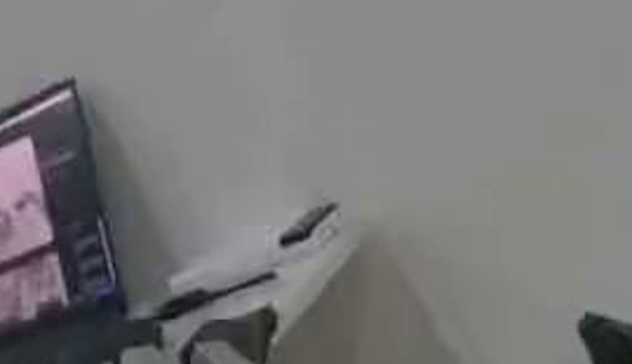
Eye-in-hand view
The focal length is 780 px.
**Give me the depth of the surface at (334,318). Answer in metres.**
0.772 metres

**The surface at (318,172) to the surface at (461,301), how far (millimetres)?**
180 millimetres

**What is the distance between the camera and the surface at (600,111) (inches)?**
24.4 inches

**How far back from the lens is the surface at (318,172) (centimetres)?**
74.0 centimetres

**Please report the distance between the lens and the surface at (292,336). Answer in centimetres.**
79.9 centimetres

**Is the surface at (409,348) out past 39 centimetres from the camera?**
Yes

